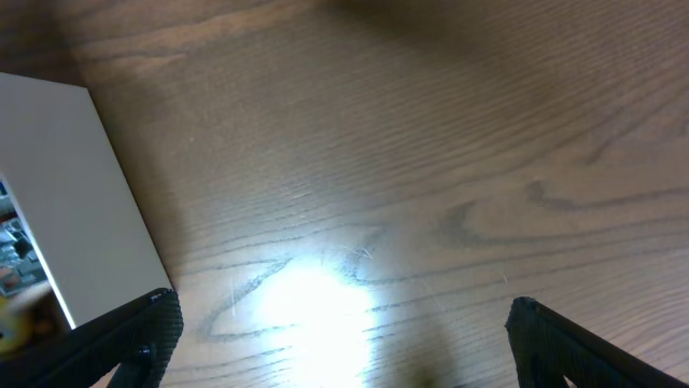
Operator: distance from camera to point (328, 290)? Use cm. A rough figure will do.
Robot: approx. 30 centimetres
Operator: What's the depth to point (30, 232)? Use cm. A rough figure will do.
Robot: approx. 18 centimetres
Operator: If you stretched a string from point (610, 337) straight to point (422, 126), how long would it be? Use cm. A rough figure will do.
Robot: approx. 26 centimetres
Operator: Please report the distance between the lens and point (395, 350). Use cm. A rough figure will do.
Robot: approx. 31 centimetres
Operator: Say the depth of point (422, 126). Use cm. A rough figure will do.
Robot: approx. 28 centimetres
